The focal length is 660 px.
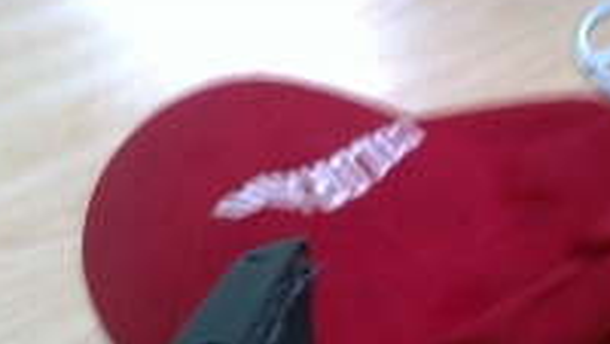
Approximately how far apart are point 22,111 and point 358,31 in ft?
0.581

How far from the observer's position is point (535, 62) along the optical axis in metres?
0.357

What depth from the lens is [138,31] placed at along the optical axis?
15.74 inches

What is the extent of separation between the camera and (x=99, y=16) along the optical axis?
1.363 ft

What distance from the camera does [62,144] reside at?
328 mm

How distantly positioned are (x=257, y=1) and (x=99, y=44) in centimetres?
9.3

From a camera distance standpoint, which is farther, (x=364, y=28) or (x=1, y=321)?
(x=364, y=28)

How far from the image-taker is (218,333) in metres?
0.076

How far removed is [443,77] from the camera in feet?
1.149

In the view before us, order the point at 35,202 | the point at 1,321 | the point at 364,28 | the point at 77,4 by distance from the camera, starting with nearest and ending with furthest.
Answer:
the point at 1,321
the point at 35,202
the point at 364,28
the point at 77,4

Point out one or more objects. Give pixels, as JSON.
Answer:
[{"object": "cap", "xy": [410, 284]}]

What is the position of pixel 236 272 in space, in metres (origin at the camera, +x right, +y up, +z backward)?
(-0.009, -0.014, -0.091)

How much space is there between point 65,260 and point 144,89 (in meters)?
0.113

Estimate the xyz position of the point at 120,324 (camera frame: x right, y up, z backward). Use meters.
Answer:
(-0.061, -0.052, -0.232)

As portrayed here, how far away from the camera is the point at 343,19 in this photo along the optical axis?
39.9 centimetres

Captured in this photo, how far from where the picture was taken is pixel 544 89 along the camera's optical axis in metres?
0.337

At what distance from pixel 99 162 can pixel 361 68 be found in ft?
0.455

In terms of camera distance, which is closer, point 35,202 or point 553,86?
point 35,202
